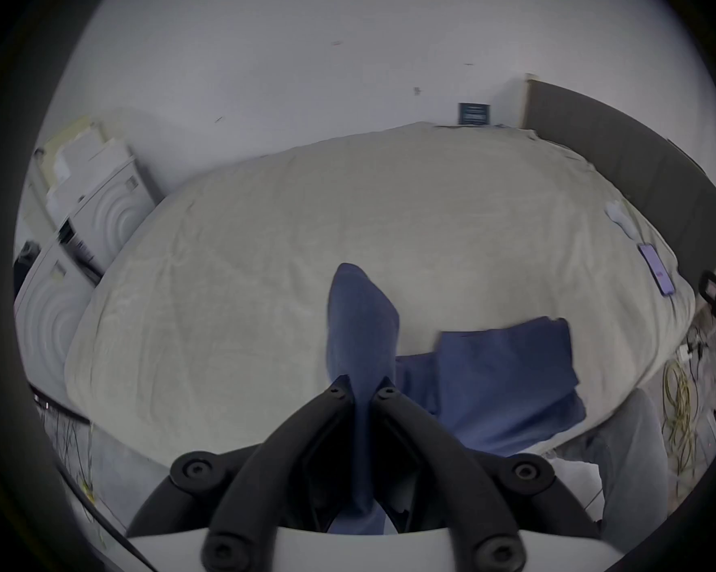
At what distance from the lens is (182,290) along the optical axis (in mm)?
412

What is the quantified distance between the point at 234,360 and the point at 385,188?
47.6cm

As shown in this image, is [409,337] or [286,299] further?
[286,299]

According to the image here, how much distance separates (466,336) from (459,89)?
1174 mm

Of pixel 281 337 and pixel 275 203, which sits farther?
pixel 275 203

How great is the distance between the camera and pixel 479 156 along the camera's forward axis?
1.893 feet

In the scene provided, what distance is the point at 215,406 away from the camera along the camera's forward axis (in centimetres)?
26.0

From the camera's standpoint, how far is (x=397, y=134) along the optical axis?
808mm

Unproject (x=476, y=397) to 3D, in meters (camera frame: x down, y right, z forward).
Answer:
(0.121, 0.126, 0.207)

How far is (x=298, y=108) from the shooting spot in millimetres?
841

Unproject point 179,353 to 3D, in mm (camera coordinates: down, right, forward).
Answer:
(123, -316, 318)

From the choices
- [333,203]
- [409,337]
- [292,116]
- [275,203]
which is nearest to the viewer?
[409,337]

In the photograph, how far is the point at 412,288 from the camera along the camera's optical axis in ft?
1.103

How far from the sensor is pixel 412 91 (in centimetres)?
79.0

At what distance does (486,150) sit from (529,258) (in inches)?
20.13

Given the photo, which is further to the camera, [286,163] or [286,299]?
[286,163]

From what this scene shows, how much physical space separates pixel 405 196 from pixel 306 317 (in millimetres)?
340

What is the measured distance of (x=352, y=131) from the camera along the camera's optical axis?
94.6 cm

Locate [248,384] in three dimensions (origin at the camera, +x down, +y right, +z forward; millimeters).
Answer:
(138, -153, 279)

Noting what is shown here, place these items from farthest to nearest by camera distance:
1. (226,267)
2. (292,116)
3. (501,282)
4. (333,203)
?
1. (292,116)
2. (333,203)
3. (226,267)
4. (501,282)

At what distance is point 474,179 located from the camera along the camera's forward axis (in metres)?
0.492

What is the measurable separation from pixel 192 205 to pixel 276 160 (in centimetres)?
38.5

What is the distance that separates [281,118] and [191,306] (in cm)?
97.5
